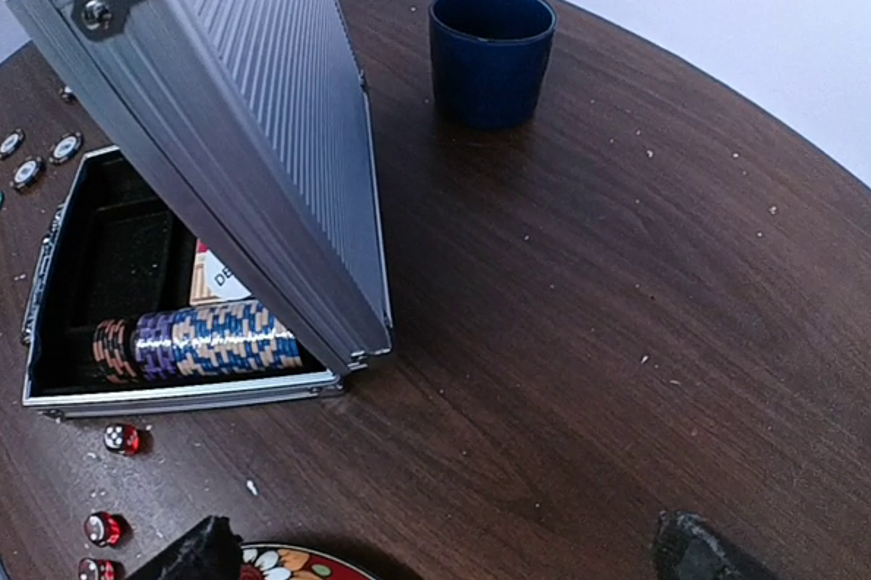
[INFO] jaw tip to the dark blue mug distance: 30.1 centimetres.
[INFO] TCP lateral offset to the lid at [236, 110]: Left by 4.7 centimetres.
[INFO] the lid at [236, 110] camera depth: 9.9 centimetres.
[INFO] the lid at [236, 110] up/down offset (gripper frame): Up by 8.2 centimetres.
